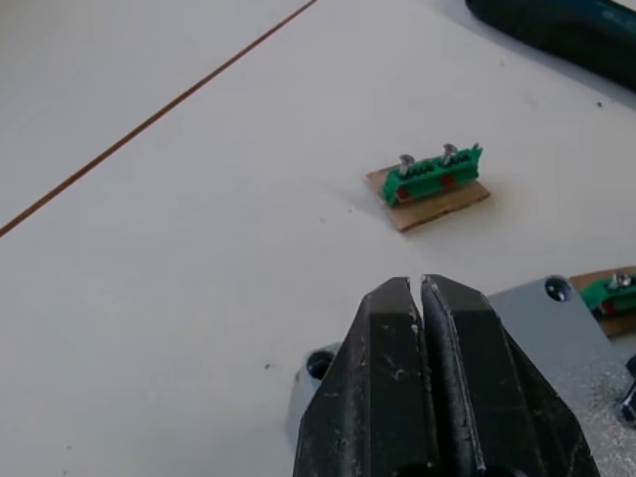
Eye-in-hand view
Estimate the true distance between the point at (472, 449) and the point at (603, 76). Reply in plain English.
The distance from the point at (472, 449) to the point at (603, 76) is 32.7 centimetres.
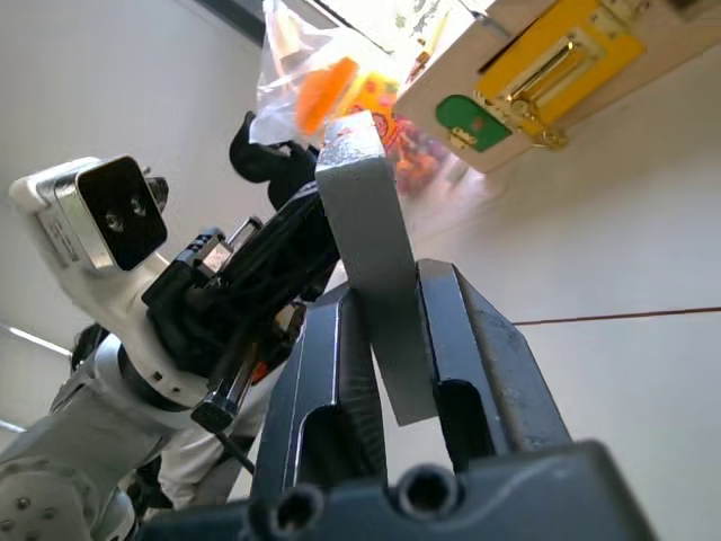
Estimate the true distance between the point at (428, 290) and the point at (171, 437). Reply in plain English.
The distance from the point at (428, 290) to the point at (171, 437) is 19.5 centimetres.
